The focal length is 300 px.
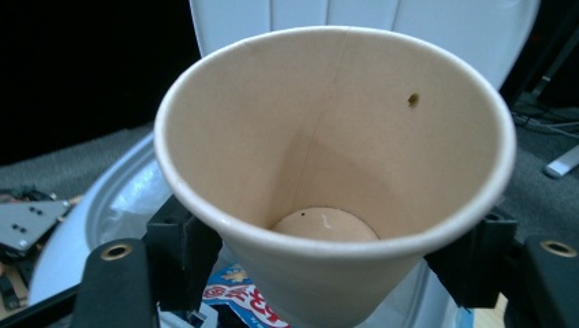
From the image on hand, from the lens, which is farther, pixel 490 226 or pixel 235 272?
pixel 235 272

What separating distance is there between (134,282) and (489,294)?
0.262 feet

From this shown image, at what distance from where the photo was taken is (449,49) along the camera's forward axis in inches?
5.25

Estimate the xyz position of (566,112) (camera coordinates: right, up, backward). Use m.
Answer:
(1.566, 0.288, -1.667)

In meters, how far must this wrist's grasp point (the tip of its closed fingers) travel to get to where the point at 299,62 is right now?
0.045

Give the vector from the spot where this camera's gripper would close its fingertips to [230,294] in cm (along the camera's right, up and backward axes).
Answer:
(-5.1, -8.7, -10.0)

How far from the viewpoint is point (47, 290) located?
0.126 m

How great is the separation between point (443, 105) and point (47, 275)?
0.168m

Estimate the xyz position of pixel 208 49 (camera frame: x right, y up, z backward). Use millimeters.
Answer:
(-53, 74, -194)

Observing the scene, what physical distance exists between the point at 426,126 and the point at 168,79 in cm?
146.2

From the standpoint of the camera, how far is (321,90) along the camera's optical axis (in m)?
0.091

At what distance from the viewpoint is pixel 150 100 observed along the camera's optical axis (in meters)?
1.381

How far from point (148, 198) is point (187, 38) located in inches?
50.59

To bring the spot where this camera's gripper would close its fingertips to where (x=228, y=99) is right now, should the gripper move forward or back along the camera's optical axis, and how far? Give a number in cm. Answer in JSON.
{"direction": "back", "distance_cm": 3.3}

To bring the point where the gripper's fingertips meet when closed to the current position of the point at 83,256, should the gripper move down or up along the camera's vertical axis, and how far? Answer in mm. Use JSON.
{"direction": "down", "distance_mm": 35}

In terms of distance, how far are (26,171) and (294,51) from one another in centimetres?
168.5

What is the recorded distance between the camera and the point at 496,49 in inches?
4.84

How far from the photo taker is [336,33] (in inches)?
3.27

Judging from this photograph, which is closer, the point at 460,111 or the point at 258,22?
the point at 460,111

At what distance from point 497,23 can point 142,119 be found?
154.2cm

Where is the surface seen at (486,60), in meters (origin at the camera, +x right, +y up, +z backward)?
(0.085, 0.044, -0.127)

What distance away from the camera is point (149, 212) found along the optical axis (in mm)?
182

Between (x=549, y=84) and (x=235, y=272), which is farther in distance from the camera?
(x=549, y=84)

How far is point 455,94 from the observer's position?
67mm

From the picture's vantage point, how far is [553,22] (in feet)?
4.124

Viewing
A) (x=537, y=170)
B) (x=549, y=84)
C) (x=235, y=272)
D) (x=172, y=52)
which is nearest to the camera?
(x=235, y=272)

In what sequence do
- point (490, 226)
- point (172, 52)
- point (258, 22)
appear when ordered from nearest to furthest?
point (490, 226) < point (258, 22) < point (172, 52)
